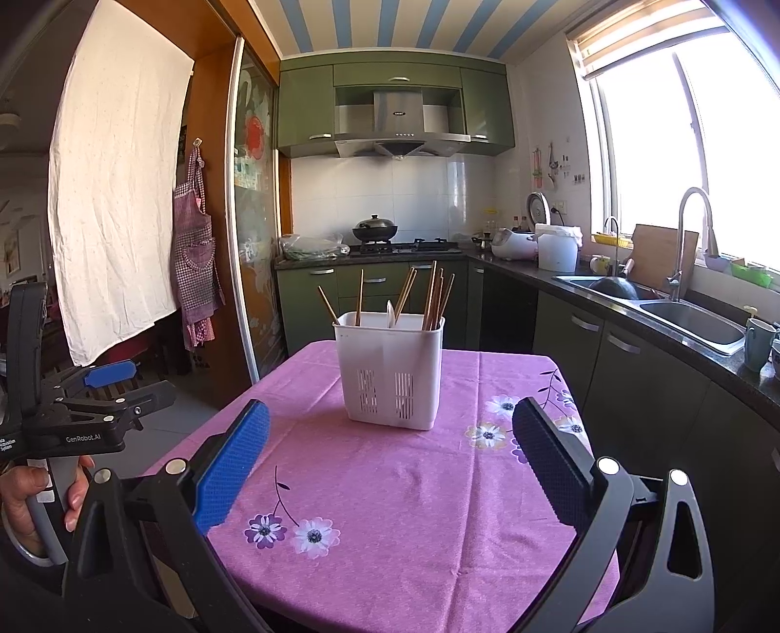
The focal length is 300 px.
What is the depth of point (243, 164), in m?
1.340
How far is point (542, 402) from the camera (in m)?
0.450
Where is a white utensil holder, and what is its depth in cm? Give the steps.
Position in the image: (391, 370)
Edges: (340, 366), (440, 373)
Size in the image = sqrt((440 - 340)^2 + (373 - 366)^2) = 100 px
Real size ≈ 13.7 cm
Distance = focal length * real size / size in the image = 300 * 13.7 / 100 = 41.1 cm
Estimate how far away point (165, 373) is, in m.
1.986
